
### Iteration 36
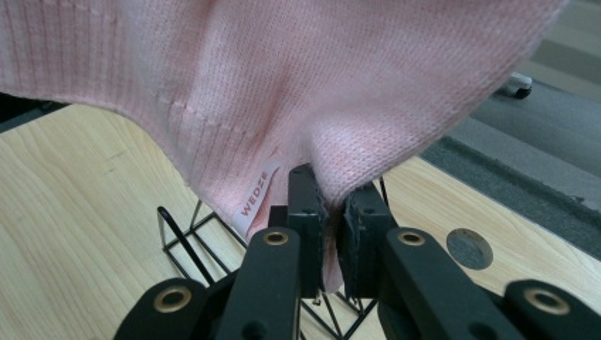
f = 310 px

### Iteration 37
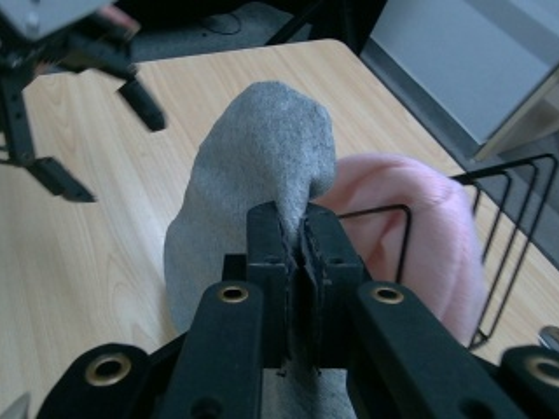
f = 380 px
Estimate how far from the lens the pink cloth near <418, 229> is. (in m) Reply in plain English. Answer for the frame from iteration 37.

The camera is 0.223 metres from the pink cloth near <418, 229>.

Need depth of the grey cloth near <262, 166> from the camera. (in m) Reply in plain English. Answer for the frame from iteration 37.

Depth: 0.112 metres.

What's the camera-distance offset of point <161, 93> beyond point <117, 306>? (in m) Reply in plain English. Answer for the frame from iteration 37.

Point <161, 93> sits 0.167 metres further back.

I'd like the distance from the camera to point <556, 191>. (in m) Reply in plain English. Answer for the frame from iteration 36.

The depth is 1.141 metres.

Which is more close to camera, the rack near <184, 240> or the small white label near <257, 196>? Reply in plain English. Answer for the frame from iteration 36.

Going with the small white label.

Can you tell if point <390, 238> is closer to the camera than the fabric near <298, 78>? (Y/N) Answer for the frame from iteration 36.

Y

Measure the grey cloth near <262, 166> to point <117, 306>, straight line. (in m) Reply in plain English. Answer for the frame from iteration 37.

Approximately 0.273 metres.

